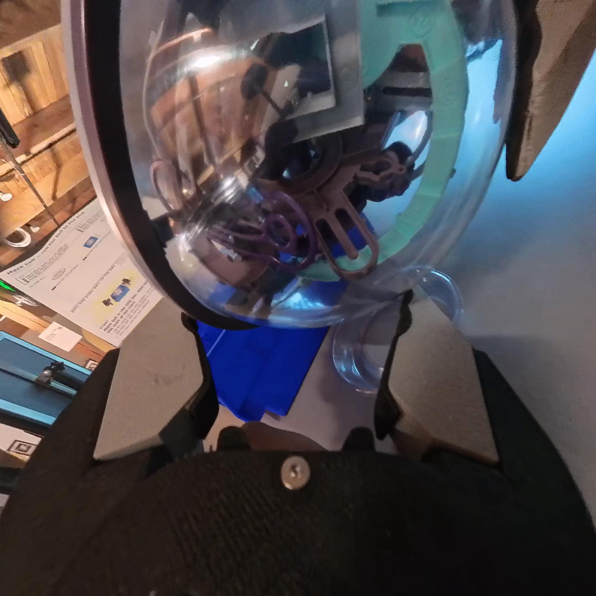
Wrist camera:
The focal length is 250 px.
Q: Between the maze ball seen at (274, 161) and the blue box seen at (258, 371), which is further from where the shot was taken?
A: That would be the blue box.
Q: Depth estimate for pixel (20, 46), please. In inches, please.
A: The camera is 89 inches from pixel (20, 46).
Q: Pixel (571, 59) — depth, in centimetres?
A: Roughly 7 centimetres.
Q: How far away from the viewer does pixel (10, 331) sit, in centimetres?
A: It's roughly 444 centimetres from the lens.
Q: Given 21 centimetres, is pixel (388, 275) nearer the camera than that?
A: Yes
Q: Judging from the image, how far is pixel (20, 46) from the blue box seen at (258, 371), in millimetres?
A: The distance is about 3970 millimetres.
